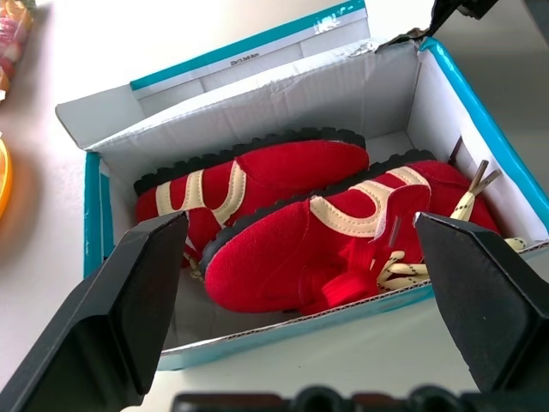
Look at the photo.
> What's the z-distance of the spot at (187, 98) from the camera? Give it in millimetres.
251
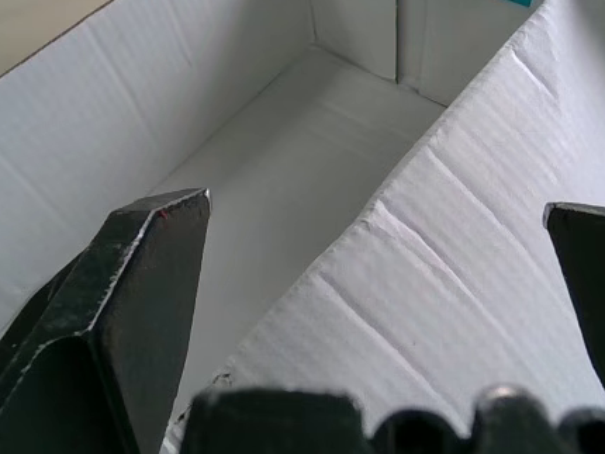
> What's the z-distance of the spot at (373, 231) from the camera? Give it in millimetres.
126
